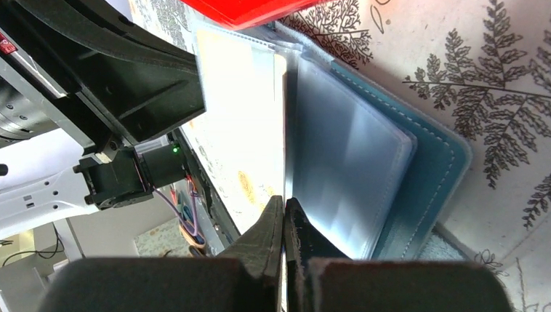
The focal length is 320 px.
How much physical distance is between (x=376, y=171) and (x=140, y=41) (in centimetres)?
16.1

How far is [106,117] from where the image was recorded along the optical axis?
7.77 inches

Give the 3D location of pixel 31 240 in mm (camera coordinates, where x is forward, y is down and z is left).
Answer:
(756, 201, 578)

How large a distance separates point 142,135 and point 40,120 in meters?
0.061

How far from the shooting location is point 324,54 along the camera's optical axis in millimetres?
126

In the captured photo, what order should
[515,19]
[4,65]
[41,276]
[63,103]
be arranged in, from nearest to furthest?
[515,19] < [4,65] < [63,103] < [41,276]

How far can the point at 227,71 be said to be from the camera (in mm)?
183

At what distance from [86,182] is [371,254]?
432 millimetres

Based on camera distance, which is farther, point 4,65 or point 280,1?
point 4,65

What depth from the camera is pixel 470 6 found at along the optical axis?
0.075m

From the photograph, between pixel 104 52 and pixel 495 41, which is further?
pixel 104 52

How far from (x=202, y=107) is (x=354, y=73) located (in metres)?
0.127

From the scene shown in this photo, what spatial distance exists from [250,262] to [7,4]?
18.0 cm

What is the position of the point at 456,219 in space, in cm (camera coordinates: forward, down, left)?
(9.8, 2.0, -5.9)

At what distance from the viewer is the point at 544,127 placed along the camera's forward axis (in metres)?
0.069

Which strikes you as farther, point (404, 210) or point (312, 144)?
point (312, 144)

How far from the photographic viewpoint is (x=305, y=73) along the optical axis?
130mm

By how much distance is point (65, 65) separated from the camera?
6.86 inches

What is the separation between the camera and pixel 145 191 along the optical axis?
48.3 centimetres

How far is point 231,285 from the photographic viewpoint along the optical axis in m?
0.032

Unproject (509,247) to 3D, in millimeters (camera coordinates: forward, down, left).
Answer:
(86, 26, -67)

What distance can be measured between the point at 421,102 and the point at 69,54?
180 mm

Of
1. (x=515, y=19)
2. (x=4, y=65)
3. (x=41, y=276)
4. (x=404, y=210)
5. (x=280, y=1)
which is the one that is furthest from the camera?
(x=41, y=276)
